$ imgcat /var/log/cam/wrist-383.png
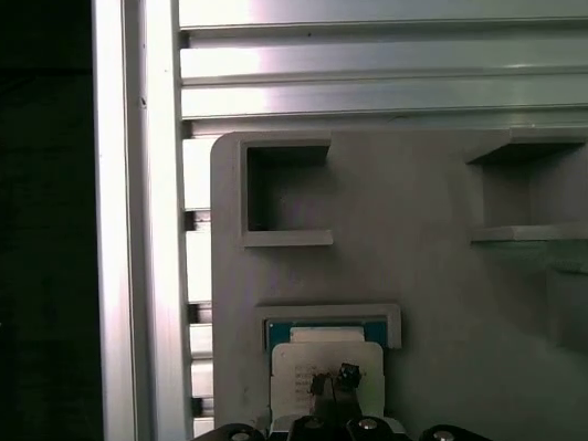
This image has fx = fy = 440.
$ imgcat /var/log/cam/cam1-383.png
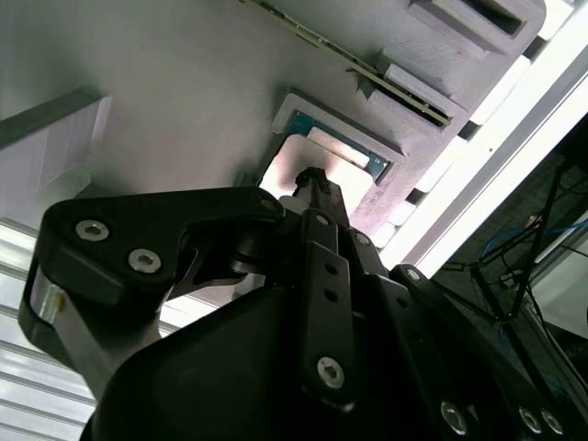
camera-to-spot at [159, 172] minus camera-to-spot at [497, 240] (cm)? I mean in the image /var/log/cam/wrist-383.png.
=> That's about 3.4 cm.
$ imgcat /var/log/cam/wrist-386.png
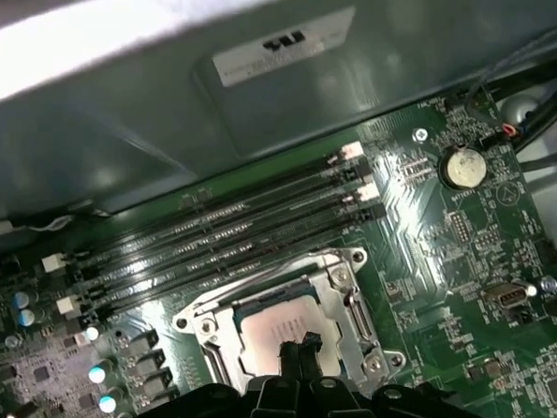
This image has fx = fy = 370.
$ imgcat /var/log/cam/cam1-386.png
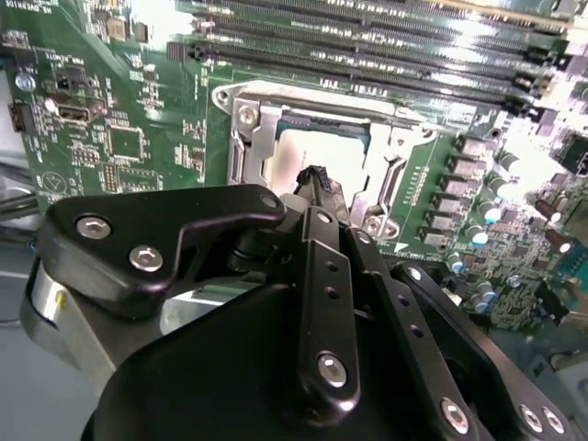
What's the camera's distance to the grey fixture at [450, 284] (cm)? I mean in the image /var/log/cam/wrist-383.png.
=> Around 18.2 cm.
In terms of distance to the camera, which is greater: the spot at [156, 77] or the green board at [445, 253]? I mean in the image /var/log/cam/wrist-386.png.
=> It would be the green board at [445, 253].
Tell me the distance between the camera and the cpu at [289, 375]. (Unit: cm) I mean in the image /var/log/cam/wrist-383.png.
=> Maybe 16.6 cm.
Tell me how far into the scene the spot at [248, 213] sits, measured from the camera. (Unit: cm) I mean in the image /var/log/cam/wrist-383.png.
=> Close to 14.6 cm.
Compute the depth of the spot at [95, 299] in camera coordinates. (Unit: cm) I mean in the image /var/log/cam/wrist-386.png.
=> I'd say 17.9 cm.
